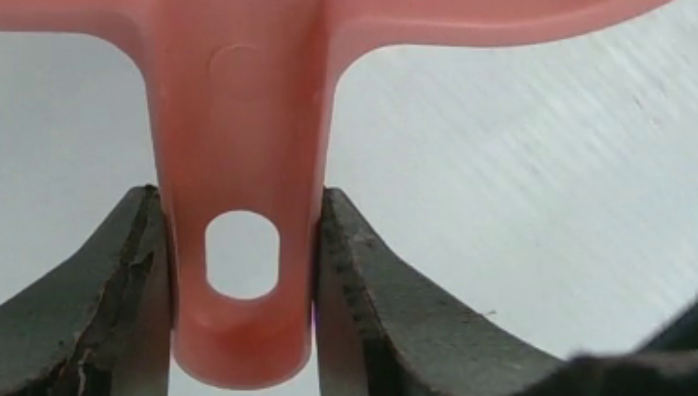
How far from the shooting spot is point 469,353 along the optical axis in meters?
0.08

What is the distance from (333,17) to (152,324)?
4.6cm

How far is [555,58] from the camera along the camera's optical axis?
0.32 m

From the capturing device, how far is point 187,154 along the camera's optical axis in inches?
4.78

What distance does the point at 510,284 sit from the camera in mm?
348

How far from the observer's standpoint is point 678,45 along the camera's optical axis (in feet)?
1.06

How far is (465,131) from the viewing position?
32.8cm

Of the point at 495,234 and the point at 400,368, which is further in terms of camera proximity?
the point at 495,234

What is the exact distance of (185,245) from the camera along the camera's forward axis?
0.435 feet

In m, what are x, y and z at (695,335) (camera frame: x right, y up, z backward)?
(0.143, -0.056, -0.364)

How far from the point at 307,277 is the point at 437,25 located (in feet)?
0.17

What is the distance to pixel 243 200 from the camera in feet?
0.42

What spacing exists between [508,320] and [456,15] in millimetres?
265

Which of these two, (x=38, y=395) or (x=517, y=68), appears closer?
(x=38, y=395)

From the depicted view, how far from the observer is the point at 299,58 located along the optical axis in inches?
4.41

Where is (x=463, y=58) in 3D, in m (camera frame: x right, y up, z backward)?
(0.044, 0.055, -0.319)

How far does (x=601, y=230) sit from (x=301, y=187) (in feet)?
0.80

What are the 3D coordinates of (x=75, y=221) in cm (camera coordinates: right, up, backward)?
(-11.2, -1.0, -32.6)

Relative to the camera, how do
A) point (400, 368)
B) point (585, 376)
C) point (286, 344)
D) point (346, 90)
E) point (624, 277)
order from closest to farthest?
1. point (585, 376)
2. point (400, 368)
3. point (286, 344)
4. point (346, 90)
5. point (624, 277)

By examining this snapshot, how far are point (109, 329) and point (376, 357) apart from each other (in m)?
0.03

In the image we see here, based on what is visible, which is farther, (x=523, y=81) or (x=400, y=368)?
(x=523, y=81)

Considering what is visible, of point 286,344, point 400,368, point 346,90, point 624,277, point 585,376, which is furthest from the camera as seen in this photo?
point 624,277
